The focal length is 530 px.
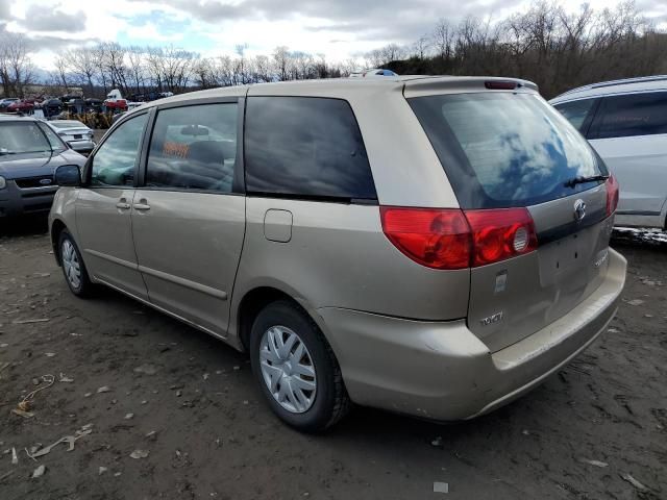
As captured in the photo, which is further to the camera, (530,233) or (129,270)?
(129,270)

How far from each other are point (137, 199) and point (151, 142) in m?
0.41

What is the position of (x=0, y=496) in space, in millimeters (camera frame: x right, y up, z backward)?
(-1542, -1141, -2438)

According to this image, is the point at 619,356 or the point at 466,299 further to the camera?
the point at 619,356

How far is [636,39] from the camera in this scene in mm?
33094

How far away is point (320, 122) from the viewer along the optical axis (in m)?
2.54

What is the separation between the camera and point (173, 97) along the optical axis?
3617 mm

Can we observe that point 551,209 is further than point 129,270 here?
No

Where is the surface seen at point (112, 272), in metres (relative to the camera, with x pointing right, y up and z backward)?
(-1.77, -0.18, -4.22)

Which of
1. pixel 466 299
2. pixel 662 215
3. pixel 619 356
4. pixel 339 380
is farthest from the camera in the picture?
pixel 662 215

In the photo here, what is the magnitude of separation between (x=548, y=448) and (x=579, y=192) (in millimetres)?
1264

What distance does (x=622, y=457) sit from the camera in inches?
98.0

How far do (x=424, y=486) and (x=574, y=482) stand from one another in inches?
26.1

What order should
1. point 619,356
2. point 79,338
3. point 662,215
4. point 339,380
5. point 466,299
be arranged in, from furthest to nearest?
1. point 662,215
2. point 79,338
3. point 619,356
4. point 339,380
5. point 466,299

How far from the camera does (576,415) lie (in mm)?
2842

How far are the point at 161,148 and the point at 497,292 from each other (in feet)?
8.06

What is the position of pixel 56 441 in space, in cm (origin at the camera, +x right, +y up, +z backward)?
(-149, -103, -284)

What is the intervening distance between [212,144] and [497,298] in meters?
1.90

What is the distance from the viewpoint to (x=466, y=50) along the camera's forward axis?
38.3 meters

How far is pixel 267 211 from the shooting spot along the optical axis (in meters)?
2.65

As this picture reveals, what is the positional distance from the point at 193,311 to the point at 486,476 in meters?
1.97

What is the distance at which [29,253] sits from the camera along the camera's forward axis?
7055 millimetres

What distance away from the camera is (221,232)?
2902 mm
